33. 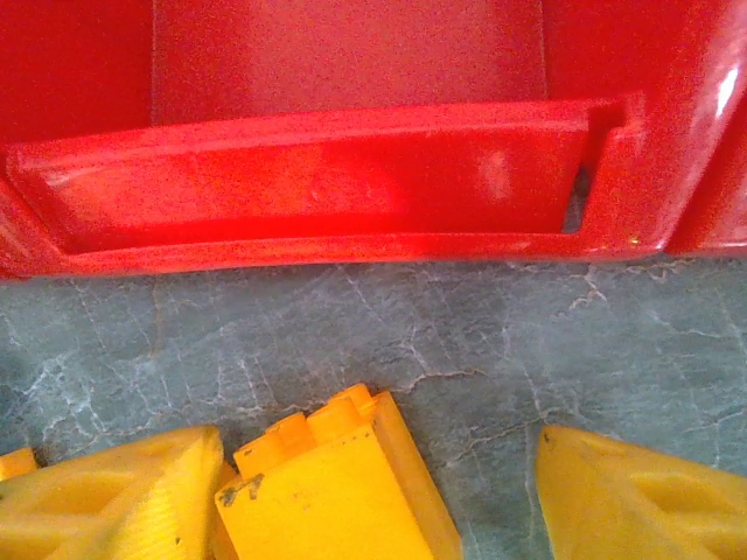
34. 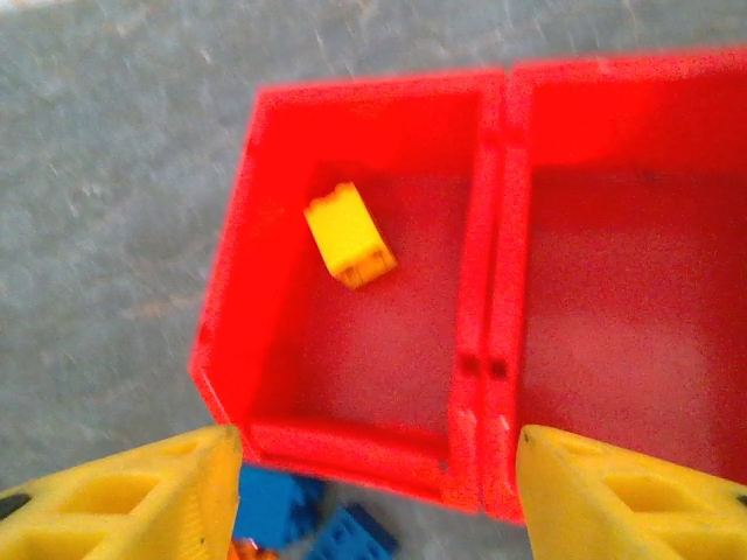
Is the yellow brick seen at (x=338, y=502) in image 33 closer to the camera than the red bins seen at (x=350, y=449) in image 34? yes
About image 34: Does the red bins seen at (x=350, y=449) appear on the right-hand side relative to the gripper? no
